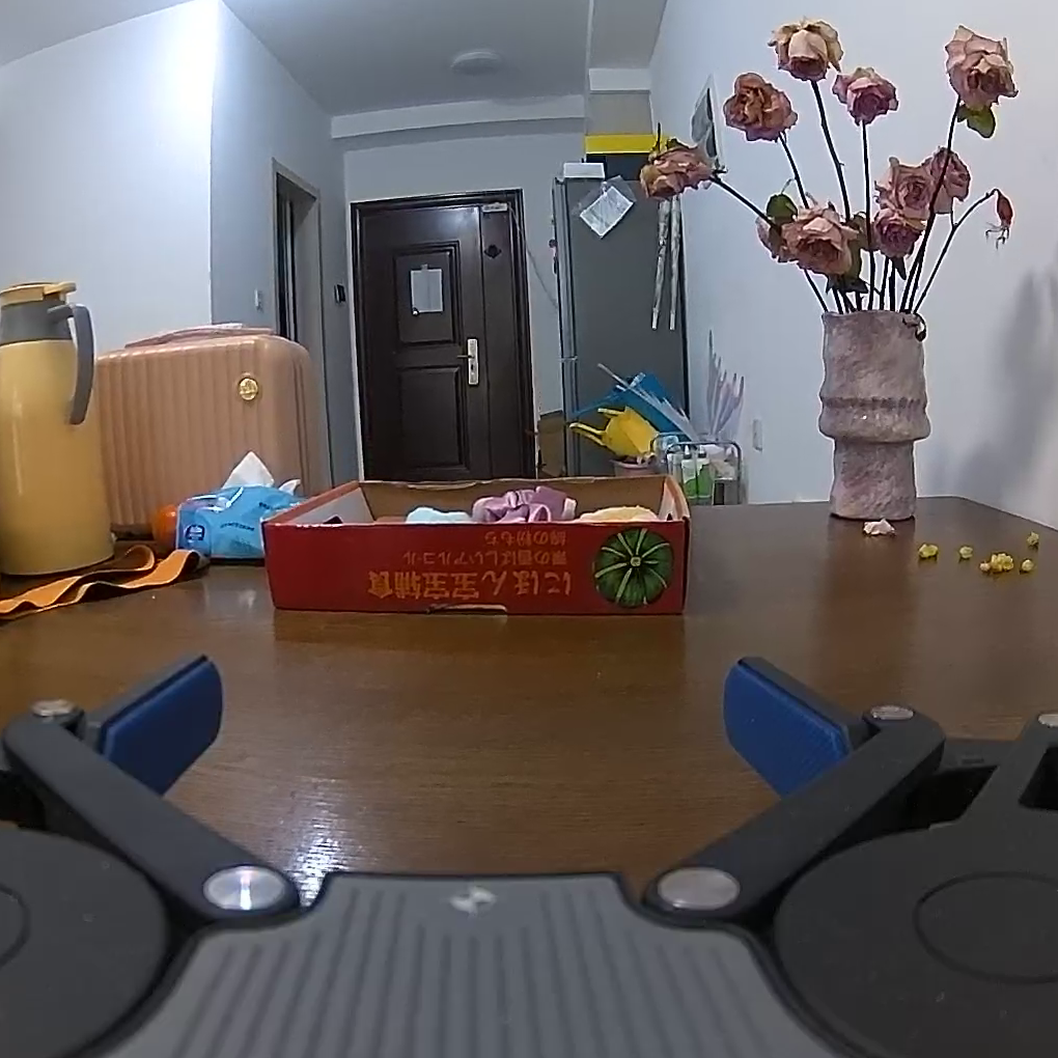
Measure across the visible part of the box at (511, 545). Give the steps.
True size ≈ 32.2 cm
Edge pixels: (265, 545), (688, 545)
Size in the image = 688 - 265 = 423 px
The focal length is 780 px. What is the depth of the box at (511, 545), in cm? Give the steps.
Depth = focal length · true size / size in the image = 780 · 32.2 / 423 = 59.4 cm
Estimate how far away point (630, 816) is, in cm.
29.2
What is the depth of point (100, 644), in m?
0.517
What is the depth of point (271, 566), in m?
0.597
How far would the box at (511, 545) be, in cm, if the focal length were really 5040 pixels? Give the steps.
Depth = focal length · true size / size in the image = 5040 · 32.2 / 423 = 383.7 cm
